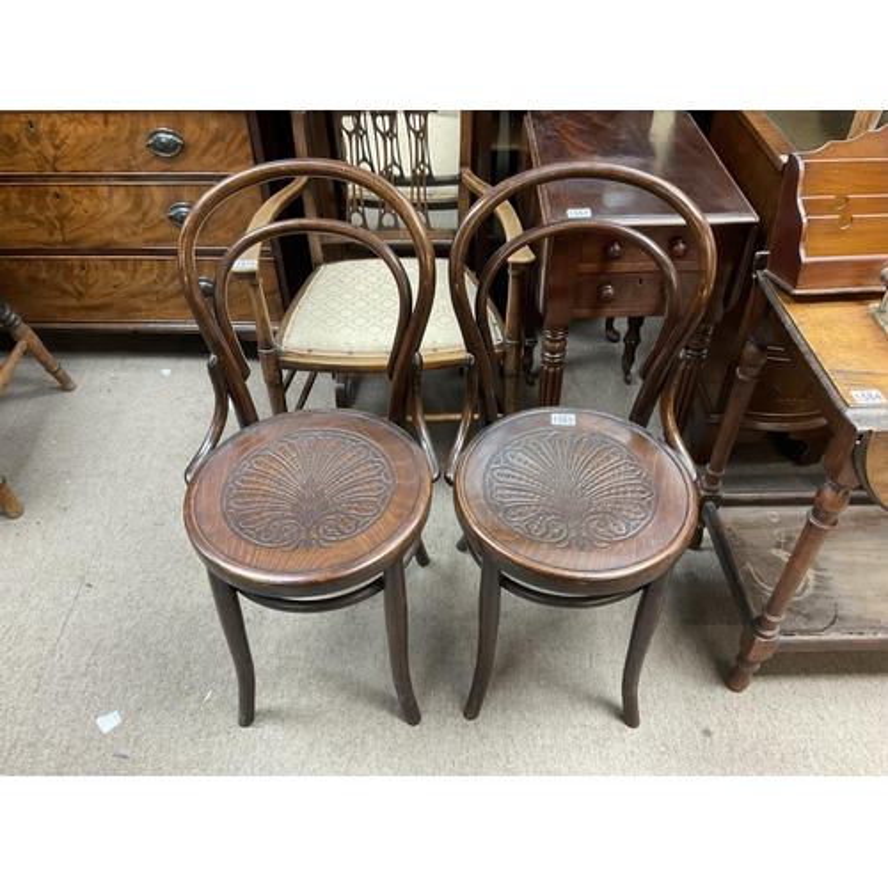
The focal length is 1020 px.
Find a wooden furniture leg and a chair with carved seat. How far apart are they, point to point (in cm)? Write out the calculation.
Wooden furniture leg: pixel (798, 562), depth ≈ 161.9 cm
Chair with carved seat: pixel (317, 459), depth ≈ 162.3 cm
Difference across the image ≈ 78.3 cm
Depth difference = 162.3 - 161.9 = 0.4 cm
Total distance = sqrt(difference across the image^2 + depth difference^2) = sqrt(78.3^2 + 0.4^2) = 78.3 cm
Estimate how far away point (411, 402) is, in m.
1.768
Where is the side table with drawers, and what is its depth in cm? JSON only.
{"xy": [618, 263], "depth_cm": 182.7}
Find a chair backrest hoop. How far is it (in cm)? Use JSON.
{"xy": [292, 173], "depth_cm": 161.5}
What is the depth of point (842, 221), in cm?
157.5
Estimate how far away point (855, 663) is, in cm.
188.3
